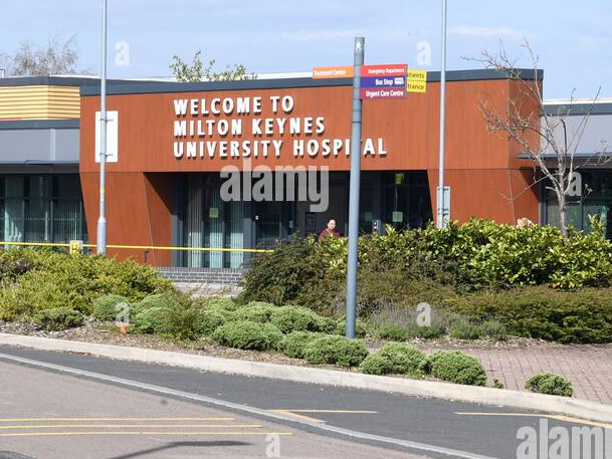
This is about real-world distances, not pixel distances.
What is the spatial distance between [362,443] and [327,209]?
30.7 m

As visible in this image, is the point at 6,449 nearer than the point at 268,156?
Yes

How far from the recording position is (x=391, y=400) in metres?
16.4

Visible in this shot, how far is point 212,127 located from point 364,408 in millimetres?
28879

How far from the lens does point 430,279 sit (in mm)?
23792

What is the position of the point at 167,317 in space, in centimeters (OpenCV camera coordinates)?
(-185, 118, 2098)

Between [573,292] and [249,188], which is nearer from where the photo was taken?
[573,292]

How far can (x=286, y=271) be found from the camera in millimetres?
23842

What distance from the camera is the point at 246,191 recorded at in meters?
44.5

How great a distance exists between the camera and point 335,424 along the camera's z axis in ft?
47.4

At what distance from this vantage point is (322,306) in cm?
2315

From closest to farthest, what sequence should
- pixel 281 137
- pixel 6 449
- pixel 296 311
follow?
pixel 6 449 → pixel 296 311 → pixel 281 137

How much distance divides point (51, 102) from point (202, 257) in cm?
789

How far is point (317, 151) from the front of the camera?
4214 centimetres

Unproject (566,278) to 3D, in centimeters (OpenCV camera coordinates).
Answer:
(390, 74, 2364)

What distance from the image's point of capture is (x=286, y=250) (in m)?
24.3

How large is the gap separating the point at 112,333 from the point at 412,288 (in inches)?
178

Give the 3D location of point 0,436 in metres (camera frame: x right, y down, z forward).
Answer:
(-2.57, 1.74, 13.17)

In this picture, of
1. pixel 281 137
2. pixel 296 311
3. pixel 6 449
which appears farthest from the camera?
pixel 281 137

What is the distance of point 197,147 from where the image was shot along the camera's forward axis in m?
44.3

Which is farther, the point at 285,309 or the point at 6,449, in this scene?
the point at 285,309

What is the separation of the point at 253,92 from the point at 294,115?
1.50 metres

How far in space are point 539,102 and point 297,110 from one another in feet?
22.6
